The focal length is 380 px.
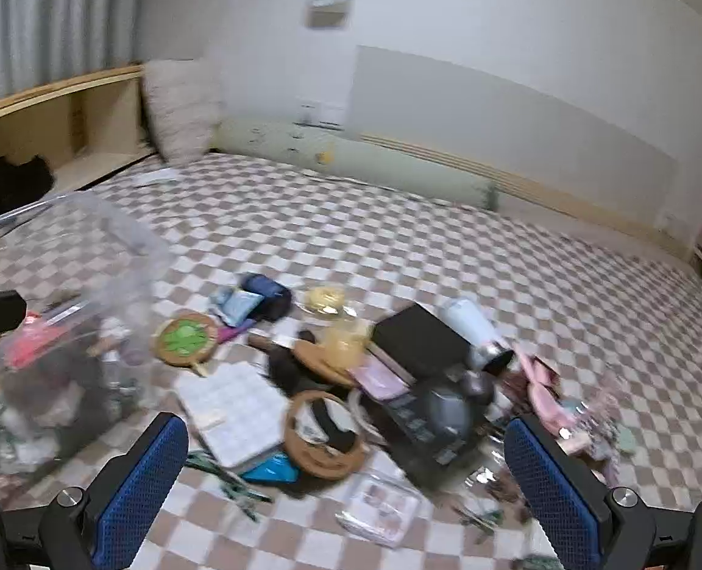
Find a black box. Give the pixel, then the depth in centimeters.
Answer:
[418, 344], 49.1 centimeters

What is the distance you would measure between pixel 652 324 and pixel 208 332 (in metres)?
0.946

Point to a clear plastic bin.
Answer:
[58, 370]

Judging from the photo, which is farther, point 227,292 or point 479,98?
point 479,98

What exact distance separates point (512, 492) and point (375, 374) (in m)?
0.228

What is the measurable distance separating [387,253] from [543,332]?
0.349 m

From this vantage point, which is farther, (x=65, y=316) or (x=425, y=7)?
(x=425, y=7)

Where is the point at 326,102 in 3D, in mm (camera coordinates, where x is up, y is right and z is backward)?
(598, -79, -1127)

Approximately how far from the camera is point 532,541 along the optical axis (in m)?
0.287

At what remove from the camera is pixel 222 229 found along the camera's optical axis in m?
0.757

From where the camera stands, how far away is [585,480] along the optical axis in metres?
0.068

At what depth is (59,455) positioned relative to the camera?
28.5 centimetres

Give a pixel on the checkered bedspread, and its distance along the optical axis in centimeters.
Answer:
[405,268], 73.5 centimeters

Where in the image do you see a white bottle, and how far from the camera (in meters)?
(476, 334), 0.520 meters

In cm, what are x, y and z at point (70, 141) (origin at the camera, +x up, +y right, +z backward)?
(48.7, -90.7, -91.0)

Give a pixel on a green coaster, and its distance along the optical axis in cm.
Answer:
(186, 344), 48.0 cm

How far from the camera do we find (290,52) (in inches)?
41.41

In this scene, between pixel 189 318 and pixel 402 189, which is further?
pixel 402 189

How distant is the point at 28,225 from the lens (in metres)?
0.355

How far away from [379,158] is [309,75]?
376 mm

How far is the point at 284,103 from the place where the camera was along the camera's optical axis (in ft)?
3.785

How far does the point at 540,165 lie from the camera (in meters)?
1.069
